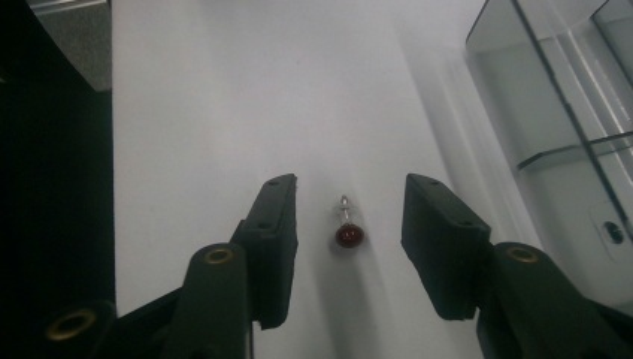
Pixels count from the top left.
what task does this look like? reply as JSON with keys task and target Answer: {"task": "likely picking up a small item", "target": "small stud-like piece with a round reddish-brown head"}
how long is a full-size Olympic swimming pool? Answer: An Olympic swimming pool is 50 metres long.
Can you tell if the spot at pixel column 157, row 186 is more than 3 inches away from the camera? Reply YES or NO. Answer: YES
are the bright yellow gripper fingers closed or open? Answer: They're open, but the fingers are dark, nearly black, not yellow.
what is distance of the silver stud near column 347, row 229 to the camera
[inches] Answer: 4.9 inches
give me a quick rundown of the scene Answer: Two gripper fingers are open on either side of a small stud-like piece with a shiny reddish-brown head, lying on a white surface. Clear, see-through panels or a container stand along the right side. The left edge is very dark.
